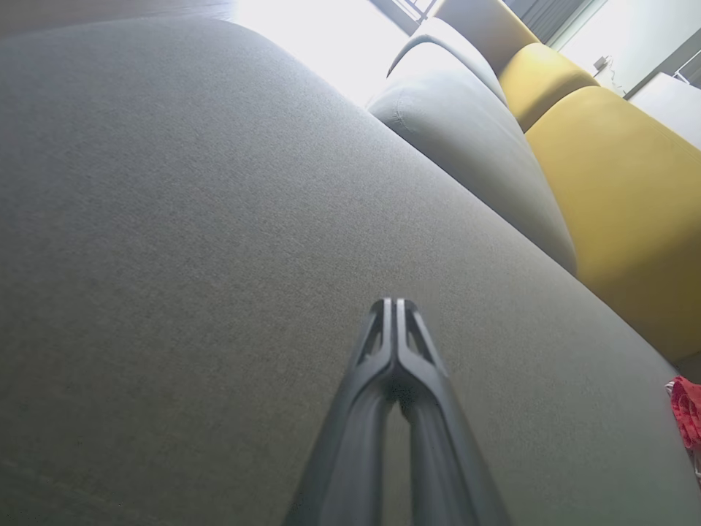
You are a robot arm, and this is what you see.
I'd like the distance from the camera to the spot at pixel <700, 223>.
That's 59.6 centimeters.
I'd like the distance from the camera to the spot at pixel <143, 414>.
That's 16.0 centimeters.
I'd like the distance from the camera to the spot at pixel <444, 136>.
That's 66.6 centimeters.
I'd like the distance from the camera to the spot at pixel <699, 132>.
That's 103.7 centimeters.
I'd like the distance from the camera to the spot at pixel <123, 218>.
That's 19.6 centimeters.
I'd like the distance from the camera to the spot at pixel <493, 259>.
That's 37.6 centimeters.
